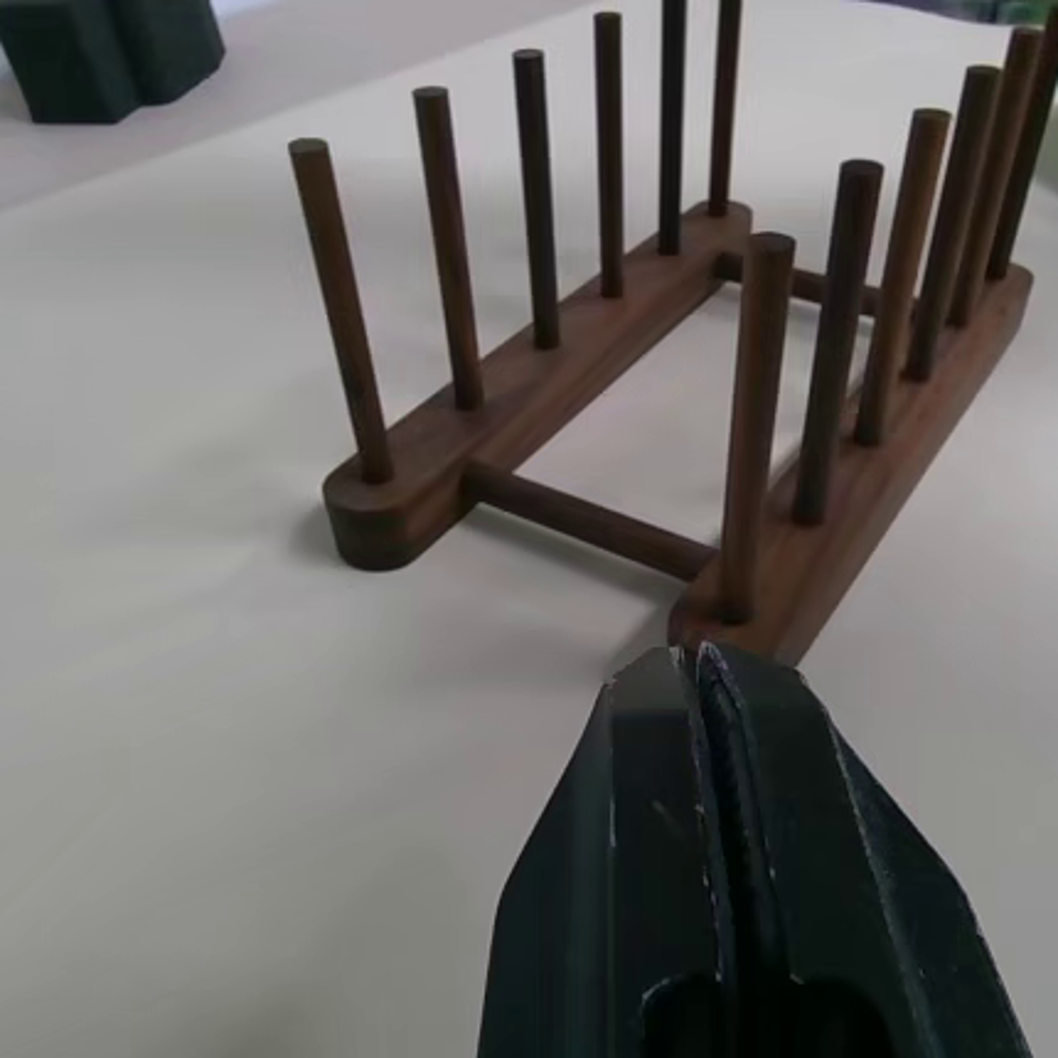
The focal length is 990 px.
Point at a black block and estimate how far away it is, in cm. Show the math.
Position in the image: (65, 50)
Edges: (15, 74), (118, 40)
Apparent size = sqrt((118 - 15)**2 + (74 - 40)**2) = 108 px
Real size ~ 5.3 cm
Distance from the camera = focal length * real size / apparent size = 990 * 5.3 / 108 = 48.6 cm
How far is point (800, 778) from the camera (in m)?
0.072
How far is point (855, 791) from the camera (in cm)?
7.3
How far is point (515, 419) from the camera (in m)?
0.260
